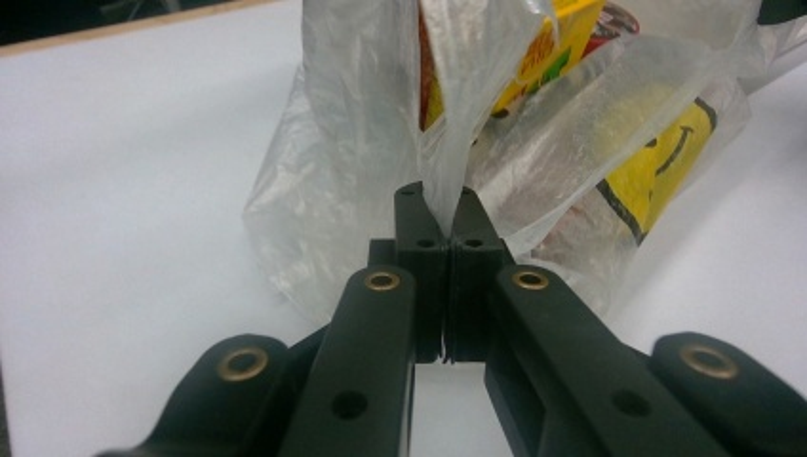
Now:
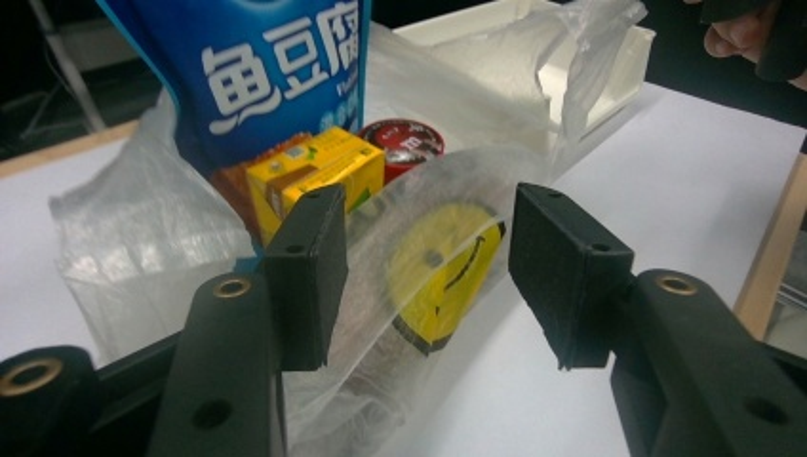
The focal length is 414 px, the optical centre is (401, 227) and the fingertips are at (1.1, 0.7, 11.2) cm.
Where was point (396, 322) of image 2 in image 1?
[607, 194]
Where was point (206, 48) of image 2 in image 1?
out of view
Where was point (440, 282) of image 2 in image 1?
[652, 165]
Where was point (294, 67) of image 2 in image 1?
out of view
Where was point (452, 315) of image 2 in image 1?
[659, 203]
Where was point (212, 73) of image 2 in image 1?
out of view
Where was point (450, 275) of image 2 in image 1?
[659, 160]
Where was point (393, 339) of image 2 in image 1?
[601, 211]
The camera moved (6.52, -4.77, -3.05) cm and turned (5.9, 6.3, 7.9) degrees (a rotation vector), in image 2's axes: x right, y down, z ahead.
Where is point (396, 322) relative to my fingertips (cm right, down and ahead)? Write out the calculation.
In image 1: (607, 194)
Lens distortion: small
Without the rotation = (607, 194) rotated by (-5.9, -6.3, -7.9) degrees = (549, 214)
Parallax in x = 549 − 396 = 153 px
Pixels from centre = 549 − 401 = 148 px
Depth = (focal length × move right − pixels from centre × move ahead) / parallax = (414 × 6.52 − 148 × (-3.05)) / 153 = (2699.28 − (-451.4)) / 153 = 3150.68 / 153 = 20.6 cm
Right of the camera = (x − centre x) × depth / focal length = (396 − 401) × 20.6 / 414 = -0.2 cm
Down from the camera = (y − centre y) × depth / focal length = (322 − 227) × 20.6 / 414 = 4.7 cm
From the fingertips = (right, down, depth) − fingertips = (-0.2, 4.7, 20.6) − (1.1, 0.7, 11.2) = (-1.3, 4.0, 9.4) cm
Between the fingers? no
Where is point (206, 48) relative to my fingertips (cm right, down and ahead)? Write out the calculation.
In image 1: out of view, so can't triangulate
Depth by eye ≈ 18.4 cm
Right of the camera ≈ -8.8 cm
Down from the camera ≈ -8.1 cm
From the fingertips = (right, down, depth) − fingertips = (-8.8, -8.1, 18.4) − (1.1, 0.7, 11.2) = (-9.9, -8.8, 7.2) cm
Between the fingers? no
